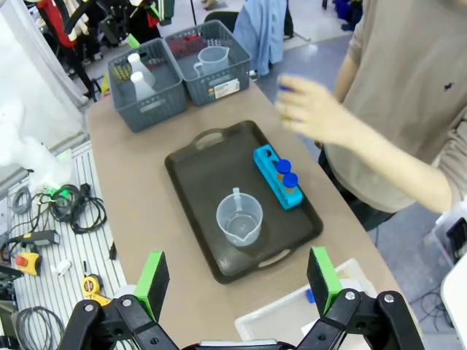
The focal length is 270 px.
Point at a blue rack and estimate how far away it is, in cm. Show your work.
Location: (271, 171)
Opposite edges: (259, 147), (295, 205)
Size in pixels = sqrt((295 - 259)**2 + (205 - 147)**2) = 68 px
Real size ~ 17.6 cm
Depth = focal length * real size / size in pixels = 270 * 17.6 / 68 = 69.9 cm
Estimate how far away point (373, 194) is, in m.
0.665
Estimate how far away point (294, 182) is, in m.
0.565
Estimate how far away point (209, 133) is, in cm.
75.0
